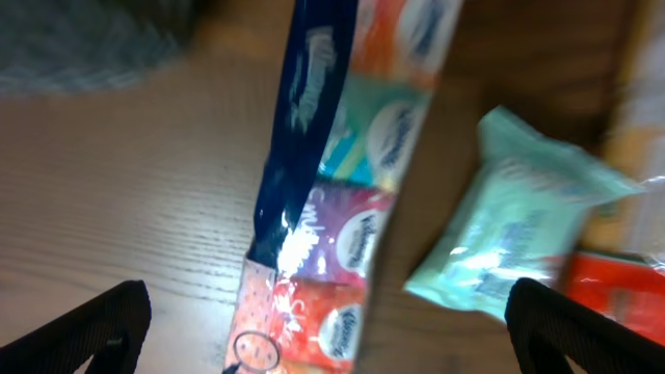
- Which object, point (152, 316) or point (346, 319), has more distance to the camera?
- Point (152, 316).
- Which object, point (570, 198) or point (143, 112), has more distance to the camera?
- Point (143, 112).
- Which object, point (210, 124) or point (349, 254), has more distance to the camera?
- Point (210, 124).
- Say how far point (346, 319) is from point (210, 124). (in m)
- 0.146 m.
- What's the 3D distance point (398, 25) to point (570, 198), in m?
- 0.126 m.
